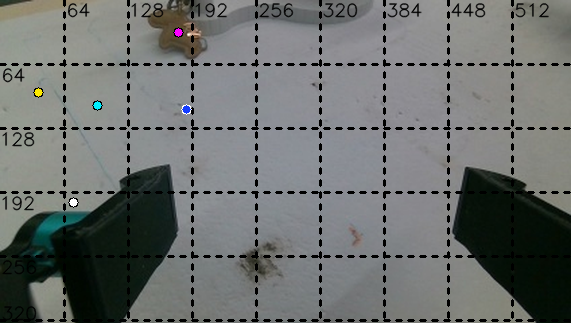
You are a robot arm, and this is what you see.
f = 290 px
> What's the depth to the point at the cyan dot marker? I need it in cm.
22.0 centimeters.
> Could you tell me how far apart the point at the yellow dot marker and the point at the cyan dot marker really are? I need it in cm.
5.0 centimeters.
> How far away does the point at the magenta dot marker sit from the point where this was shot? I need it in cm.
26.4 centimeters.
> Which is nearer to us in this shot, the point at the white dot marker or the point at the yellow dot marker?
The point at the white dot marker.
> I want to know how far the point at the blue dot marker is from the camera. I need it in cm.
22.4 centimeters.
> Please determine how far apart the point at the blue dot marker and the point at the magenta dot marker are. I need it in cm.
8.9 centimeters.
